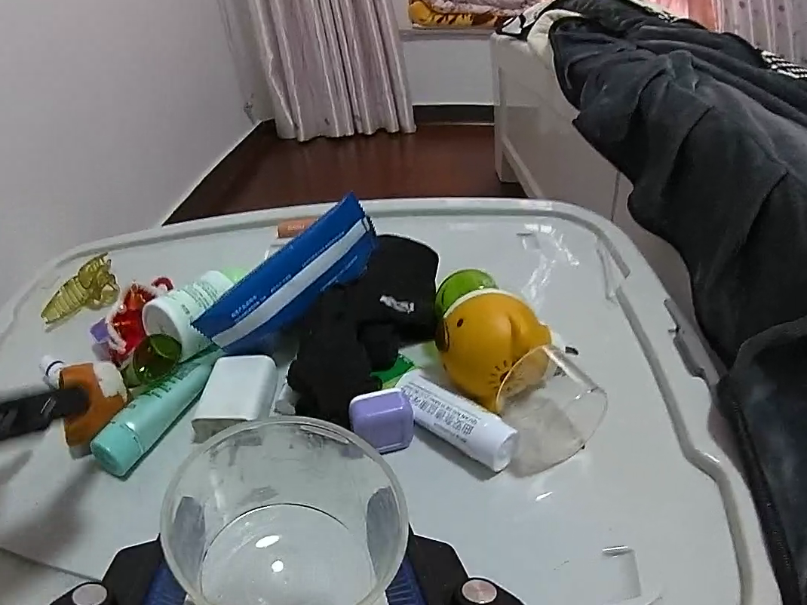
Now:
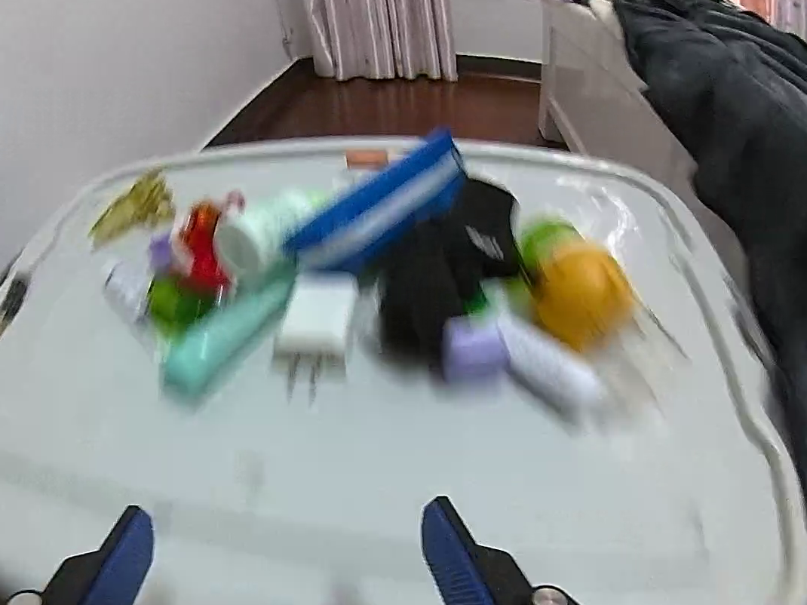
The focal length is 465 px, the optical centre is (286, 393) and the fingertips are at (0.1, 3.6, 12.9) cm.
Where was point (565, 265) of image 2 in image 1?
[466, 315]
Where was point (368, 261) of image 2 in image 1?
[281, 333]
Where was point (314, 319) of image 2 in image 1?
[229, 394]
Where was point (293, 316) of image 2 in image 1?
[208, 393]
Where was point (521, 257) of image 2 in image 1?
[438, 311]
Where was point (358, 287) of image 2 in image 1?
[274, 359]
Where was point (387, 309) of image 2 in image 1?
[292, 381]
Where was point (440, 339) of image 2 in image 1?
[349, 404]
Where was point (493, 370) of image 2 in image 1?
[400, 430]
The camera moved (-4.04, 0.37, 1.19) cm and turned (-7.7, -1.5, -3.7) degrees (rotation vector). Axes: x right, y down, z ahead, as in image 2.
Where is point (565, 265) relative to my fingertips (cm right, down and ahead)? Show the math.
In image 1: (466, 315)
Lens distortion: too large to triangulate
Depth ~ 19.9 cm
Right of the camera ~ 14.2 cm
Down from the camera ~ -6.5 cm
Offset = (right, down, depth) - fingertips = (14.2, -6.5, 19.9) - (0.1, 3.6, 12.9) = (14.1, -10.1, 7.0) cm
If I closed now, would that point be between the fingertips? no
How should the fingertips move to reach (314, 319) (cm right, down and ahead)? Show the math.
In image 1: (229, 394)
Lens distortion: small
Corrected for the turn = (229, 394) rotated by (7.7, 1.5, 3.7) degrees = (243, 328)
Disparity in x = 243 - 314 = -71 px
Pixels from centre = 243 - 286 = -43 px
Depth = (focal length * move right - pixels from centre * move ahead) / disparity = (465 * (-4.04) - (-43) * 1.19) / (-71) = (-1878.6 - (-51.17)) / (-71) = -1827.43 / (-71) = 25.7 cm
Right of the camera = (x - centre x) * depth / focal length = (314 - 286) * 25.7 / 465 = 1.5 cm
Down from the camera = (y - centre y) * depth / focal length = (319 - 393) * 25.7 / 465 = -4.1 cm
Offset = (right, down, depth) - fingertips = (1.5, -4.1, 25.7) - (0.1, 3.6, 12.9) = (1.4, -7.7, 12.8) cm
If I closed now, would that point be between the fingertips? no
